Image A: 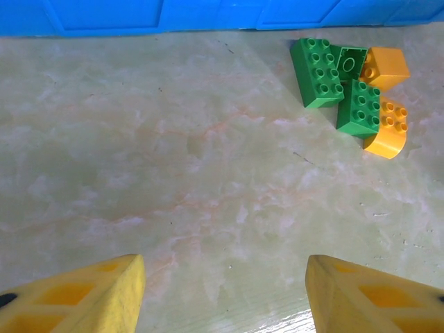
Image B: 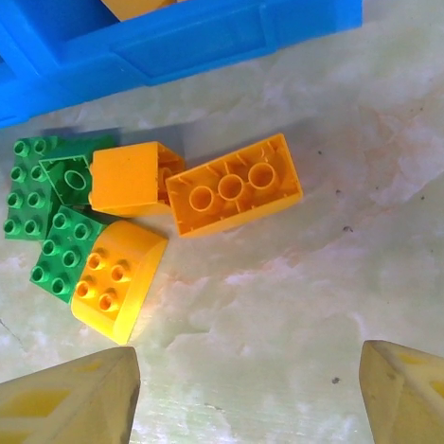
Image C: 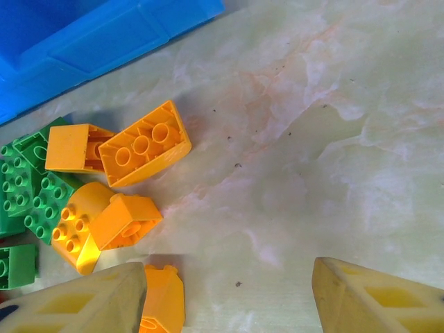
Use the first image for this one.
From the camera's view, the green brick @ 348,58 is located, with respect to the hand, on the right.
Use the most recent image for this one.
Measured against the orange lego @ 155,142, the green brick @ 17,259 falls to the left in the image.
